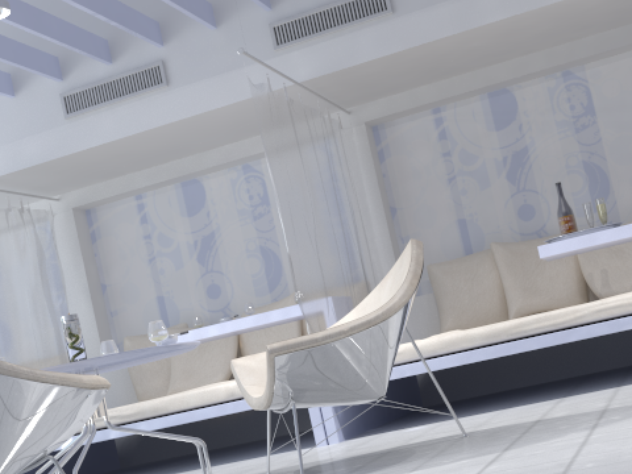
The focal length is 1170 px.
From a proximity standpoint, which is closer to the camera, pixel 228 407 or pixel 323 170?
pixel 228 407

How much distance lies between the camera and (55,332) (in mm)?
7744

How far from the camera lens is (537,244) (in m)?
7.29

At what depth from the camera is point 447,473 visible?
124 inches

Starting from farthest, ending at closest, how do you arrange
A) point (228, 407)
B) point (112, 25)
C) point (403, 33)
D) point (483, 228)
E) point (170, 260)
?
point (170, 260)
point (483, 228)
point (112, 25)
point (403, 33)
point (228, 407)

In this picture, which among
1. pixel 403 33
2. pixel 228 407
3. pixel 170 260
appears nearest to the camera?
pixel 228 407

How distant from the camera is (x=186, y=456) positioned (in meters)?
7.72

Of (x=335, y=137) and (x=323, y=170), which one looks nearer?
(x=323, y=170)

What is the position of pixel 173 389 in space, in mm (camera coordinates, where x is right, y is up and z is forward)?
(-952, -1012, 7696)

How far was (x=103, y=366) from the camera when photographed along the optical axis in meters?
3.82

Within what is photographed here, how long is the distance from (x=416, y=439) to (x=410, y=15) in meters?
2.79

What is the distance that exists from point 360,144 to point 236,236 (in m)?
1.11

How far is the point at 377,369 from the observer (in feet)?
13.1

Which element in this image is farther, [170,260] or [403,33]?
[170,260]

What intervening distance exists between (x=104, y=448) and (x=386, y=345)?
4.43 m

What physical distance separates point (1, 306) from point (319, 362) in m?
3.99

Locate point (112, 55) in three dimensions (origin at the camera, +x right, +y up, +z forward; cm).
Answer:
(-124, 110, 715)

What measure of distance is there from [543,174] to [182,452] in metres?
3.04

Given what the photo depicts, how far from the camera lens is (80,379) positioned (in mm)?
3083

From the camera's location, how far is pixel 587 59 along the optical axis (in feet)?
24.3

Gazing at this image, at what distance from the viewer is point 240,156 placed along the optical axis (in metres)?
7.94

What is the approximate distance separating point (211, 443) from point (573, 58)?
342 centimetres

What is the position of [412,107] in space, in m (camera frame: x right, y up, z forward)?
(0.61, 0.82, 7.62)
